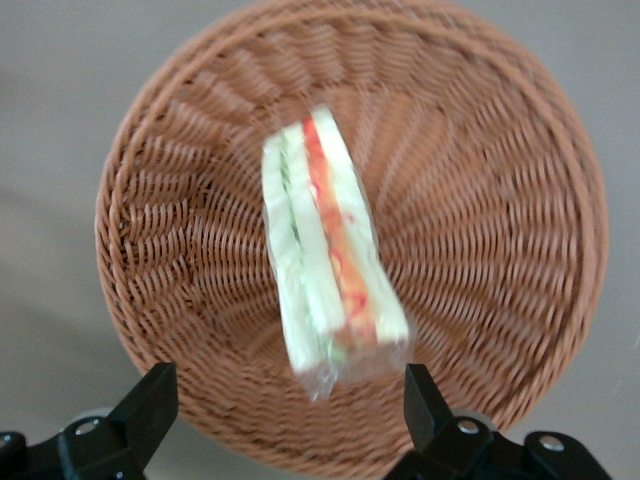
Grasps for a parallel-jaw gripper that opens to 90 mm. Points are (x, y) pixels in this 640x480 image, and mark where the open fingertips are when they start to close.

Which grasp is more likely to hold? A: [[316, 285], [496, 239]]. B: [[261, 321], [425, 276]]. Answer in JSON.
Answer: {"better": "B", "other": "finger_hits_object"}

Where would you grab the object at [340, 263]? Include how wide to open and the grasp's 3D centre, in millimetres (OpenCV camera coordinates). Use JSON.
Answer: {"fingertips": [[241, 291], [417, 235]], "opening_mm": 85, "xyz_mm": [2, 9, 177]}

